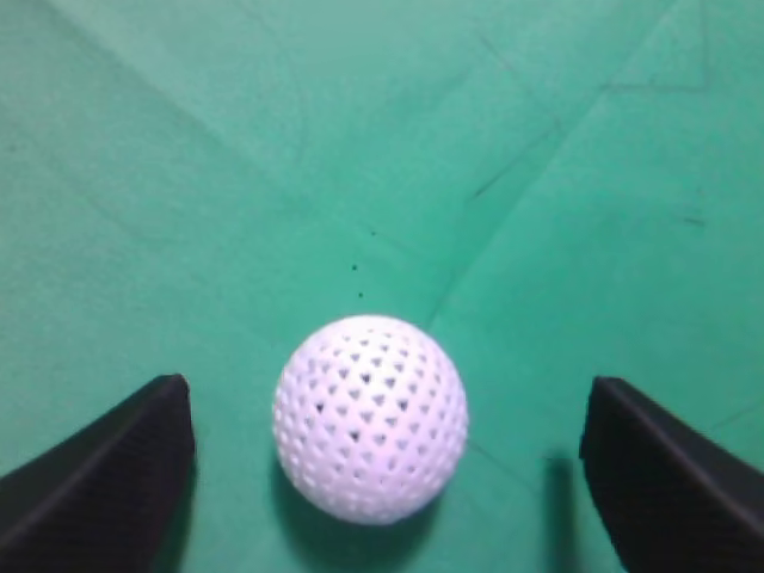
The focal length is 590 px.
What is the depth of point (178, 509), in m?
0.106
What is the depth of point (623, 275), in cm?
15.9
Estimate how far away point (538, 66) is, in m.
0.162
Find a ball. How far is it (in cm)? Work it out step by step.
Position in the image: (371, 419)
Edges: (298, 347), (441, 490)
Size in pixels = √((441 - 298)² + (490 - 347)²) = 202 px
Real size ≈ 3.9 cm
Distance = focal length × real size / size in pixels = 590 × 3.9 / 202 = 11.4 cm
